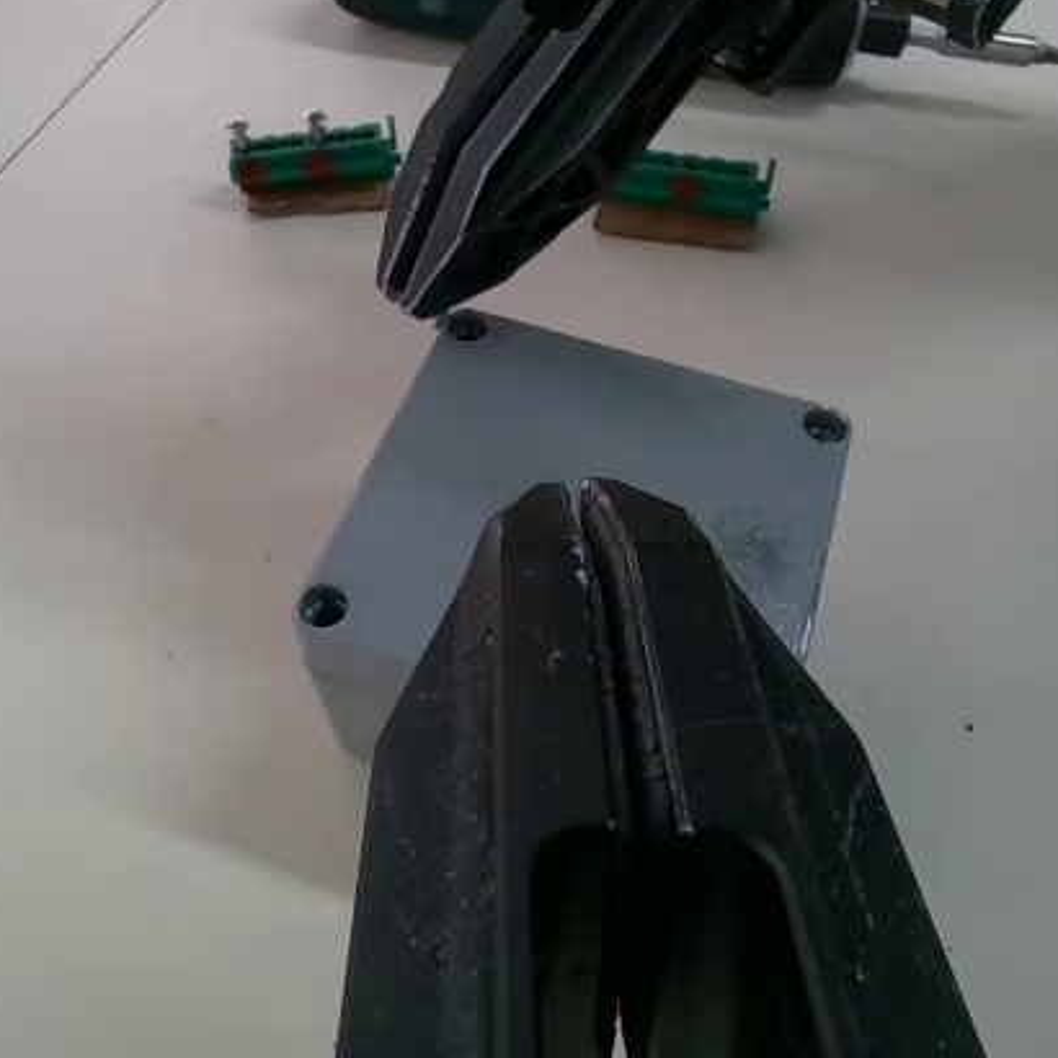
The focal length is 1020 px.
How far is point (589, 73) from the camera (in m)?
0.164
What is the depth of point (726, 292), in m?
0.282
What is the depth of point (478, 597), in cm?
7.4
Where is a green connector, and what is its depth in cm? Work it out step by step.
Position in the image: (354, 153)
Opposite edges: (309, 114), (316, 184)
Size in pixels = sqrt((316 - 309)^2 + (184 - 114)^2) = 70 px
Actual size: about 1.9 cm
Distance = focal length * actual size / size in pixels = 1020 * 1.9 / 70 = 27.7 cm
